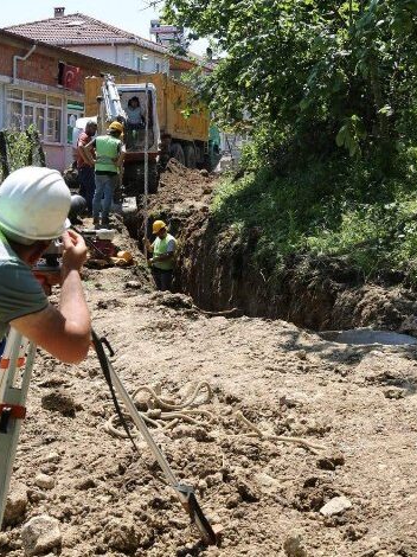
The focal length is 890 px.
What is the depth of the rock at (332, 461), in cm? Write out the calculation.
Edges: (317, 465), (344, 458)
True span ≈ 15.7 cm
Span in pixels = √((344 - 317)² + (465 - 458)²) = 28 px
Distance from the camera = focal length × true span / span in pixels = 890 × 15.7 / 28 = 499.0 cm
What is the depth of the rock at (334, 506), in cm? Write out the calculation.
Edges: (320, 514), (350, 500)
True span ≈ 16.2 cm
Span in pixels = √((350 - 320)² + (514 - 500)²) = 33 px
Distance from the camera = focal length × true span / span in pixels = 890 × 16.2 / 33 = 436.9 cm
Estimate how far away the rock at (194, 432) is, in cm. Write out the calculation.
Edges: (171, 436), (212, 440)
True span ≈ 24.3 cm
Span in pixels = √((212 - 171)² + (440 - 436)²) = 41 px
Distance from the camera = focal length × true span / span in pixels = 890 × 24.3 / 41 = 527.5 cm
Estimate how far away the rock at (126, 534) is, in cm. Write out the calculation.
Edges: (104, 537), (143, 537)
True span ≈ 18.1 cm
Span in pixels = 143 - 104 = 39 px
Distance from the camera = focal length × true span / span in pixels = 890 × 18.1 / 39 = 413.1 cm
